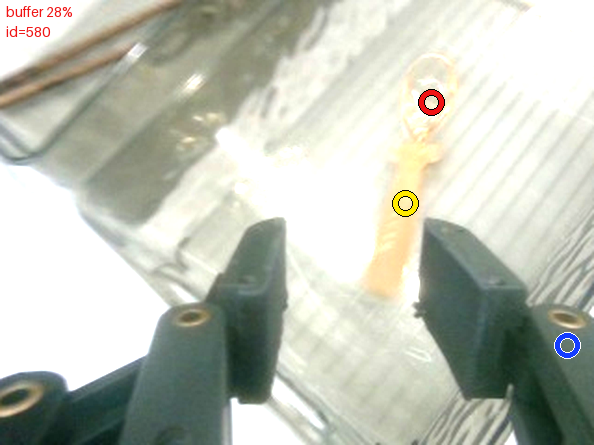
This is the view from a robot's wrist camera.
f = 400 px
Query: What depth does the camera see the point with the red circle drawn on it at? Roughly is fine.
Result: It's roughly 219 mm from the lens.
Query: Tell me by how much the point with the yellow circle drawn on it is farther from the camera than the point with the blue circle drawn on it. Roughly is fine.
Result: The gap is 133 mm.
